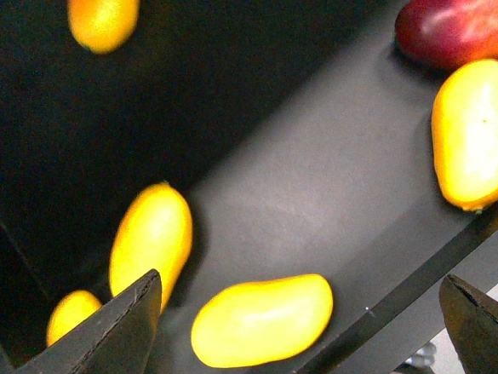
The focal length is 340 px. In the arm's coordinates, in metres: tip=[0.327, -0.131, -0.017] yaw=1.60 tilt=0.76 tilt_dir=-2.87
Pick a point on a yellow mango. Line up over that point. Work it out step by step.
Yellow mango: at (262, 319)
Where the gripper would land: (328, 282)
Gap right in the image ≈ -0.043 m
Gap up in the image ≈ -0.025 m
Image right, in the arm's axes = (cos(yaw), sin(yaw)) = (cos(1.60), sin(1.60)) = (-0.029, 1.000)
Image up, in the arm's axes = (-sin(yaw), cos(yaw)) = (-1.000, -0.029)
Move = gap right × image right + gap up × image up = -0.043 × (-0.029, 1.000) + (-0.025) × (-1.000, -0.029) = (0.026, -0.042) m
Goal = tip + move = (0.327, -0.131) + (0.026, -0.042) = (0.353, -0.173) m
Distance to move = √(0.026² + (-0.042)²) = 0.049 m
Lined up before moving (within 0.02 m)? 0.049 ≥ 0.02, so no
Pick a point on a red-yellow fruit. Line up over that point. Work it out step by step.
Red-yellow fruit: at (468, 29)
Where the gripper would land: (328, 282)
Gap right in the image ≈ 0.096 m
Gap up in the image ≈ 0.164 m
Image right, in the arm's axes = (cos(yaw), sin(yaw)) = (cos(1.60), sin(1.60)) = (-0.029, 1.000)
Image up, in the arm's axes = (-sin(yaw), cos(yaw)) = (-1.000, -0.029)
Move = gap right × image right + gap up × image up = 0.096 × (-0.029, 1.000) + 0.164 × (-1.000, -0.029) = (-0.167, 0.091) m
Goal = tip + move = (0.327, -0.131) + (-0.167, 0.091) = (0.160, -0.040) m
Distance to move = √((-0.167)² + 0.091²) = 0.190 m
Lined up before moving (within 0.02 m)? 0.190 ≥ 0.02, so no
